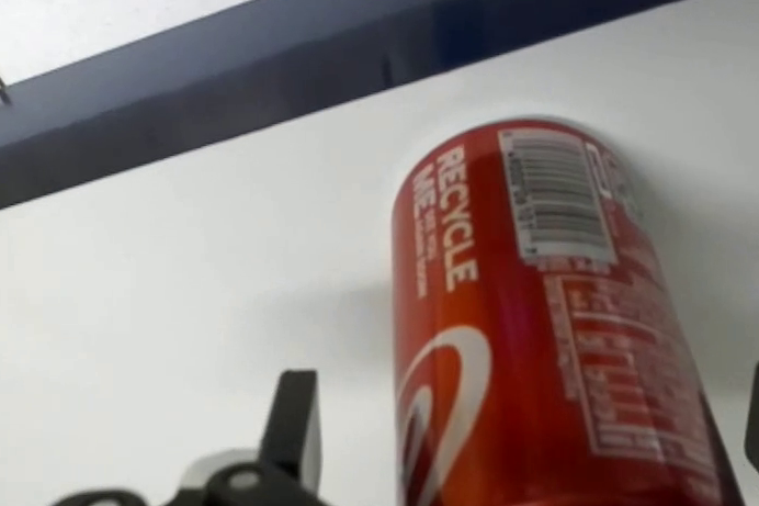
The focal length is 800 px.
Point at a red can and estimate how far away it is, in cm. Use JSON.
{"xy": [564, 459], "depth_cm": 11.7}
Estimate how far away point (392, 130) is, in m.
0.18
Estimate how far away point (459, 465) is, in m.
0.12
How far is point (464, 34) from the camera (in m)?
0.17
